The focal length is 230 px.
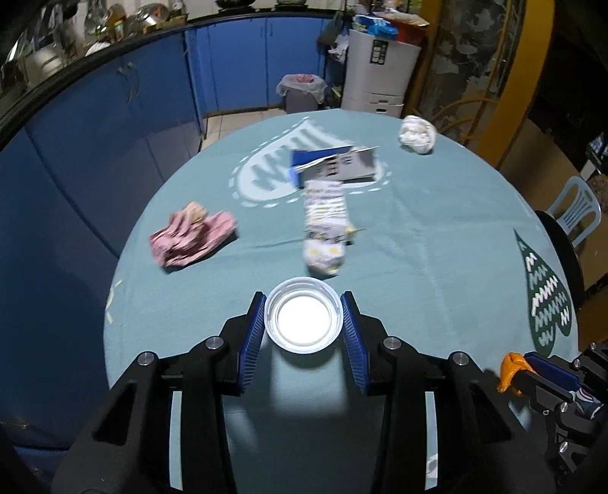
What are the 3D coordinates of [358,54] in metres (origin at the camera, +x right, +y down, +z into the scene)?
(0.264, -0.907, 0.822)

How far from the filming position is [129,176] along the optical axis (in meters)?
0.44

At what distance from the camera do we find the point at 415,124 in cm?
26.9

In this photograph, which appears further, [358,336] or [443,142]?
[443,142]

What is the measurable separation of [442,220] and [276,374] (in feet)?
0.67

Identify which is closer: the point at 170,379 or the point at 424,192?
the point at 170,379

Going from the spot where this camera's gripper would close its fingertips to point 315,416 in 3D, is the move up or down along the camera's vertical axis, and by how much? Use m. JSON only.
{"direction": "down", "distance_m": 0.068}

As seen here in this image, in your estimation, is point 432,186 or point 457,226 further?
point 432,186

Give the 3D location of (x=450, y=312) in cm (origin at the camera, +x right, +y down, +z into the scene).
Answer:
(11.6, 5.3, 15.1)

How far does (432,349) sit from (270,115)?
68.11 inches

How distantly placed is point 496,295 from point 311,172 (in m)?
0.21

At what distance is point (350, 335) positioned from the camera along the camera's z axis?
0.09 metres

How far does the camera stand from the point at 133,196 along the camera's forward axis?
18.10 inches

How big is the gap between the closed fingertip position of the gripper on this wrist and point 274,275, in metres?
0.04

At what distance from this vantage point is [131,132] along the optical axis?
0.43 metres

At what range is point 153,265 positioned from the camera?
15.9 cm

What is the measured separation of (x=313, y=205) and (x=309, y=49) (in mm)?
1632

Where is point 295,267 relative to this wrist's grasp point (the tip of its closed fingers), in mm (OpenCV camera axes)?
(-5, -18, 37)

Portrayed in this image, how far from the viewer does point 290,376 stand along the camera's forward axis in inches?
4.94

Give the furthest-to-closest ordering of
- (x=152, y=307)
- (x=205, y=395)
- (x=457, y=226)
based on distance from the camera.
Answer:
(x=457, y=226) > (x=152, y=307) > (x=205, y=395)

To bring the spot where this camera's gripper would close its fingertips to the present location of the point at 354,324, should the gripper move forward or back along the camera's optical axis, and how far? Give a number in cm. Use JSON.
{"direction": "back", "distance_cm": 4.0}

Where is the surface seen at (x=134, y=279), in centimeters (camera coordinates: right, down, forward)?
(-13.6, 2.8, 15.0)

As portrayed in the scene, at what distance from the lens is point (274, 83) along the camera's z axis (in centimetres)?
136.4

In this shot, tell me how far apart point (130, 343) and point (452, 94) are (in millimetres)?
1333

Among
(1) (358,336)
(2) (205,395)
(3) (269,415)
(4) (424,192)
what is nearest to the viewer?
(2) (205,395)

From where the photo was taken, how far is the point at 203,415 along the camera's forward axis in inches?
1.80

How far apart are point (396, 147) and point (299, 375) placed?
0.28 m
